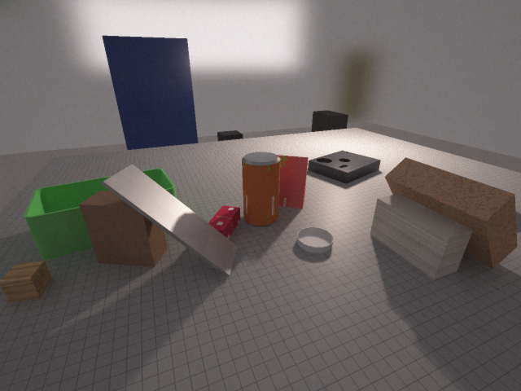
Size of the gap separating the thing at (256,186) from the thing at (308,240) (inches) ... 2.1 inches
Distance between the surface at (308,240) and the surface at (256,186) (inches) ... 4.9 inches
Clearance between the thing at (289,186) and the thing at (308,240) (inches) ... 3.4 inches
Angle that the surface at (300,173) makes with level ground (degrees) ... 72 degrees
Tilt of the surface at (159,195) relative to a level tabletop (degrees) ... 42 degrees
